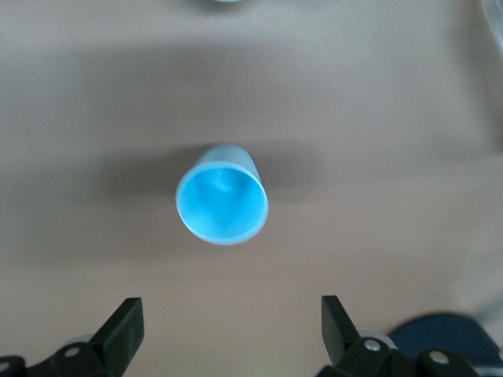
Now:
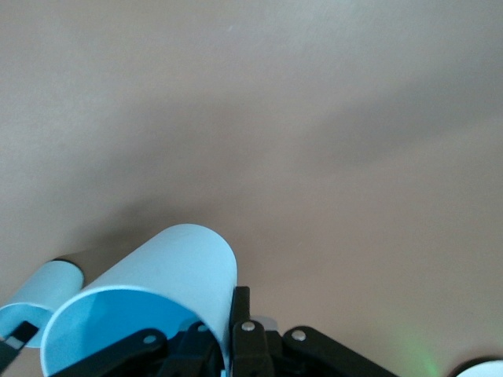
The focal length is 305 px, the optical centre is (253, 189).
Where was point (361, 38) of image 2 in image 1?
[96, 137]
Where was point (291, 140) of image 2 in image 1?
[26, 205]
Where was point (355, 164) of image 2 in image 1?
[94, 244]
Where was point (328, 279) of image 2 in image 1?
[71, 333]
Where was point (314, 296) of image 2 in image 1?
[58, 344]
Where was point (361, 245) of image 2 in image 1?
[104, 313]
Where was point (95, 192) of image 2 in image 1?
out of view
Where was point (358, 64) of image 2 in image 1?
[94, 159]
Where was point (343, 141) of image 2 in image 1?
[81, 221]
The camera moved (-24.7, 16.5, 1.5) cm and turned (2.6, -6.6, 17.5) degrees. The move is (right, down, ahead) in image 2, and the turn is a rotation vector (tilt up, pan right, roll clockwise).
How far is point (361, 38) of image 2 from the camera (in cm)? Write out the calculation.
Same point in image 1: (96, 137)
Lens distortion: small
Corrected for the turn = (96, 137) rotated by (-2.6, 6.6, -17.5) degrees = (132, 195)
Disparity in x = 132 - 361 = -229 px
Pixels from centre = 132 - 253 = -121 px
Depth = (focal length * move right - pixels from centre * move ahead) / disparity = (305 * (-24.7) - (-121) * 1.5) / (-229) = (-7533.5 - (-181.5)) / (-229) = -7352 / (-229) = 32.1 cm
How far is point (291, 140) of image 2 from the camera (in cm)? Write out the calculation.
Same point in image 1: (26, 205)
Lens distortion: small
Corrected for the turn = (26, 205) rotated by (-2.6, 6.6, -17.5) degrees = (90, 275)
Disparity in x = 90 - 291 = -201 px
Pixels from centre = 90 - 253 = -163 px
Depth = (focal length * move right - pixels from centre * move ahead) / disparity = (305 * (-24.7) - (-163) * 1.5) / (-201) = (-7533.5 - (-244.5)) / (-201) = -7289 / (-201) = 36.3 cm
